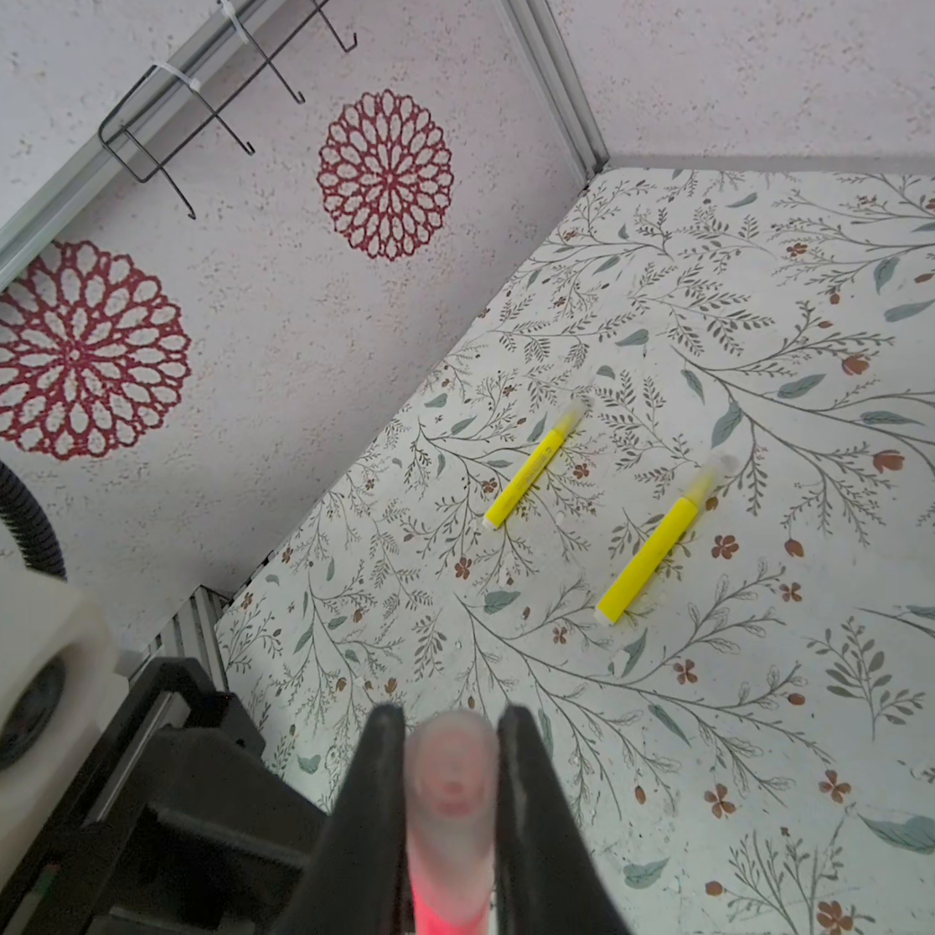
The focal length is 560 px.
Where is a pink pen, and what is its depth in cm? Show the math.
Position in the image: (449, 782)
Edge pixels: (406, 822), (494, 822)
Apparent size = 494 − 406 = 88 px
Actual size ≈ 1.1 cm
Distance from the camera = focal length × actual size / apparent size = 560 × 1.1 / 88 = 7.0 cm
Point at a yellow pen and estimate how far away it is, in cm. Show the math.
Position in the image: (560, 430)
Edge pixels: (491, 523), (581, 403)
Apparent size = √((581 − 491)² + (523 − 403)²) = 150 px
Actual size ≈ 12.7 cm
Distance from the camera = focal length × actual size / apparent size = 560 × 12.7 / 150 = 47.4 cm
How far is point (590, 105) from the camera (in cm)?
71.4
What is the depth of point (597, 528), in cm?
42.8
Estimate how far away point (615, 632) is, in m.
0.376
